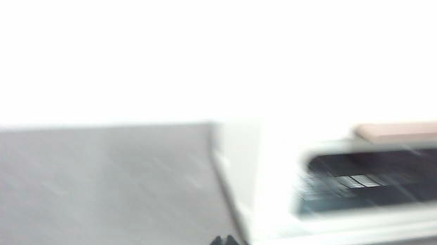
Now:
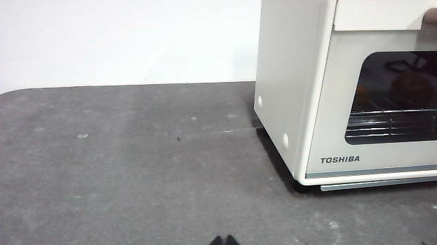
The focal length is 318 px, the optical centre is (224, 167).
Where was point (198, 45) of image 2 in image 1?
[166, 88]
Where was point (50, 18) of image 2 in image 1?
[19, 62]
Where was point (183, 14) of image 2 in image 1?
[151, 60]
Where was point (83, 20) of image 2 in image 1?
[52, 65]
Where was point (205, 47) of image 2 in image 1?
[173, 90]
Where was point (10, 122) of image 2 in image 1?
out of view
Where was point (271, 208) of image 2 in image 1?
out of view
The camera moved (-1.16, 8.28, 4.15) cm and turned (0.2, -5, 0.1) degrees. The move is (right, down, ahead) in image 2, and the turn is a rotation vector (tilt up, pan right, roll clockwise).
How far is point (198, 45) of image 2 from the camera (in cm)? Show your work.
Match in image 1: (166, 88)
Lens distortion: small
With the camera's turn undone = (166, 88) rotated by (-0.2, 5, -0.1) degrees = (194, 90)
Disparity in y = 90 − 45 = 45 px
Pixels from centre = 90 − 167 = -77 px
Depth = (focal length × move down − pixels from centre × move ahead) / disparity = (318 × 8.28 − (-77) × 4.15) / 45 = (2633.04 − (-319.55)) / 45 = 2952.59 / 45 = 65.6 cm
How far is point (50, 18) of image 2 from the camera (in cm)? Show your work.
Match in image 1: (19, 62)
Lens distortion: small
With the camera's turn undone = (19, 62) rotated by (-0.2, 5, -0.1) degrees = (56, 69)
Disparity in y = 69 − 18 = 51 px
Pixels from centre = 69 − 167 = -98 px
Depth = (focal length × move down − pixels from centre × move ahead) / disparity = (318 × 8.28 − (-98) × 4.15) / 51 = (2633.04 − (-406.7)) / 51 = 3039.74 / 51 = 59.6 cm
